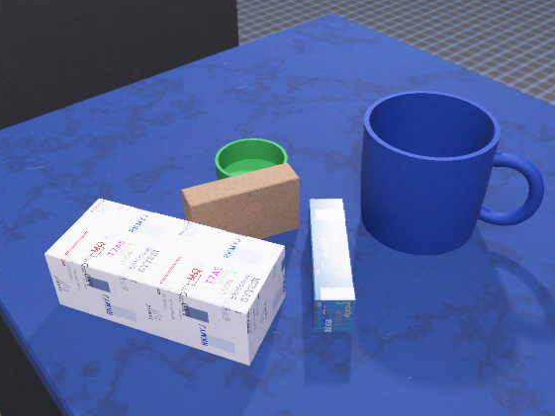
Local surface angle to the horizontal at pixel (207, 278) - 0°
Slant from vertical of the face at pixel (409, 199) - 1°
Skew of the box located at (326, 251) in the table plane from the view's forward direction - 1°
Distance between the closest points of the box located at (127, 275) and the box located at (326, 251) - 18 mm
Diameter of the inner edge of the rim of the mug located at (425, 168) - 87 mm
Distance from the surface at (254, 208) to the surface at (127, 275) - 114 mm
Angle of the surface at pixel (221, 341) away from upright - 0°
